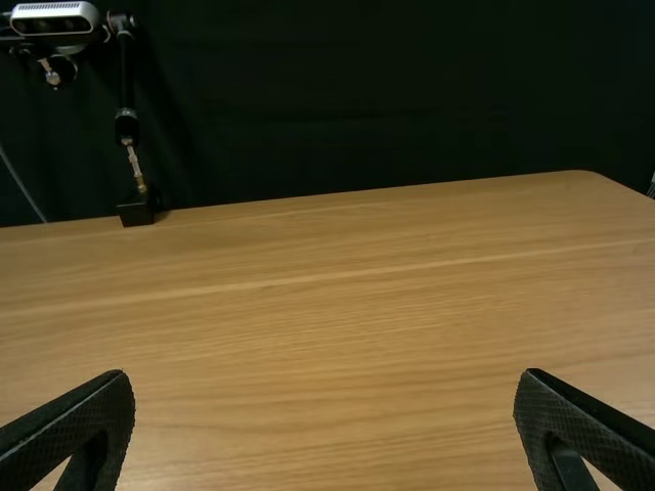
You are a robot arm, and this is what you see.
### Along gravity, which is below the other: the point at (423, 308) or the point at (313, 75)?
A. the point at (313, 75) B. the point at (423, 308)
B

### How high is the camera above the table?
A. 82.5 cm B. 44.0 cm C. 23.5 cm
C

